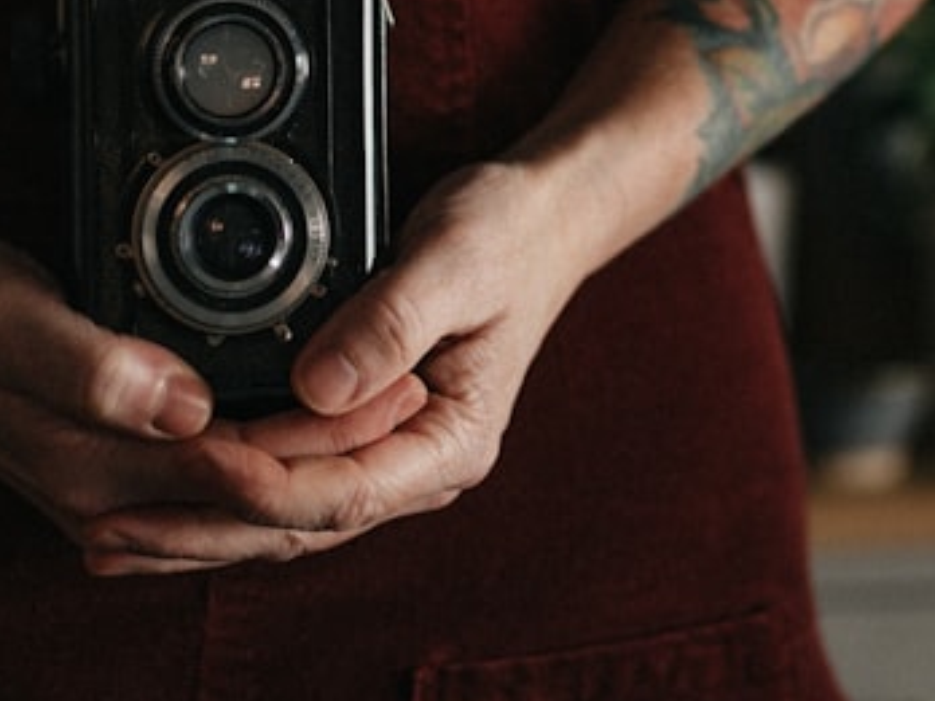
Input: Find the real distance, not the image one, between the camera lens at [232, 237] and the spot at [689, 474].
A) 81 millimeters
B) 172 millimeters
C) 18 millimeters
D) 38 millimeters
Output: B
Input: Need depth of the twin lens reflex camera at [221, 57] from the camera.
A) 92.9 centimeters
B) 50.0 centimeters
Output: A
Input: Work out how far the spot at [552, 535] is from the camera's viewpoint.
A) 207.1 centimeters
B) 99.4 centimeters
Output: B
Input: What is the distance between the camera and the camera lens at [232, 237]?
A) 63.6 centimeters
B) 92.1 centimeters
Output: B
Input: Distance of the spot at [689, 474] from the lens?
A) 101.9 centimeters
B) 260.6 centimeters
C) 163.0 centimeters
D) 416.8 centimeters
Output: A
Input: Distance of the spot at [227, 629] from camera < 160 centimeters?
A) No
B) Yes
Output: B
